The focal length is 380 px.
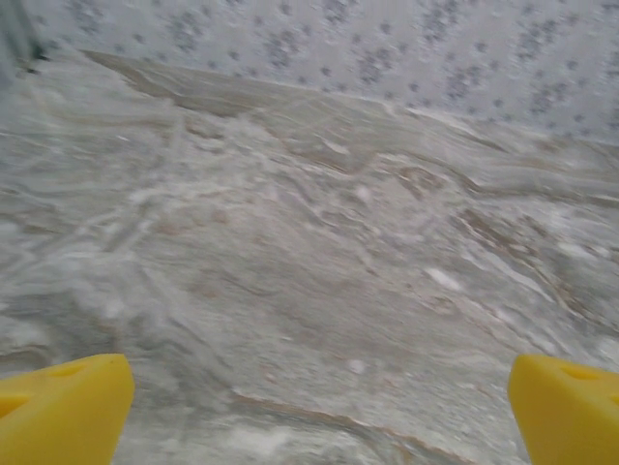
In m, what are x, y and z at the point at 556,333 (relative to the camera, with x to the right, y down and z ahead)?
(0.201, 0.083, 0.312)

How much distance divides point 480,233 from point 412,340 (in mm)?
142

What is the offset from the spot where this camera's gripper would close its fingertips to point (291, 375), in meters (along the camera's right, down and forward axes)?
(-0.017, 0.062, 0.166)

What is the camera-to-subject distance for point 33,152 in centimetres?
34.2

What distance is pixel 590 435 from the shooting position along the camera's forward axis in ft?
0.22

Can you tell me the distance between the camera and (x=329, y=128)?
0.43 m

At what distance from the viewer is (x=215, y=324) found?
27.2cm

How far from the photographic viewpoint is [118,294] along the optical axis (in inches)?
10.79

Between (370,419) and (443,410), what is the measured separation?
2.08 inches

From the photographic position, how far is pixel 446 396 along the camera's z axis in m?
0.27

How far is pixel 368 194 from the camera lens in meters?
0.38

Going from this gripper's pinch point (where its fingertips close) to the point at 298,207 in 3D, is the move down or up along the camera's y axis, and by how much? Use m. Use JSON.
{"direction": "up", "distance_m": 0.058}

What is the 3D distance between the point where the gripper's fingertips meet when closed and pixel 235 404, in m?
0.17

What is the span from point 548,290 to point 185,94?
0.42m

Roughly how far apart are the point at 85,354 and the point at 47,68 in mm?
347

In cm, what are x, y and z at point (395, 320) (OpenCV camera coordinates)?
(6.3, 6.8, 29.7)

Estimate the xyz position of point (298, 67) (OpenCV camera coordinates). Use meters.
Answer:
(-0.020, -0.208, 0.476)

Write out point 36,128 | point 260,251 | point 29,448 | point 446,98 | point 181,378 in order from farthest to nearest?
point 446,98 > point 36,128 > point 260,251 > point 181,378 > point 29,448

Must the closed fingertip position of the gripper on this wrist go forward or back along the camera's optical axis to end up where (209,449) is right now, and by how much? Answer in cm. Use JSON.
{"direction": "forward", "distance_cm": 13.2}

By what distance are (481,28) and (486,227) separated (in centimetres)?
23.3

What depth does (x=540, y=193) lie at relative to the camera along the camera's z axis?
420 millimetres

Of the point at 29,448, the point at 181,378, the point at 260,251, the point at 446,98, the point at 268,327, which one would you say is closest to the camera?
the point at 29,448

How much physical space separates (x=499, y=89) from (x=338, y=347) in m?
0.40

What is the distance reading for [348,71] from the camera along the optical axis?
1.563ft

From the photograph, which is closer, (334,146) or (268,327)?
(268,327)

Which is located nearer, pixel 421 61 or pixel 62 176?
pixel 62 176

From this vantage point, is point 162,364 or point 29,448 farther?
point 162,364
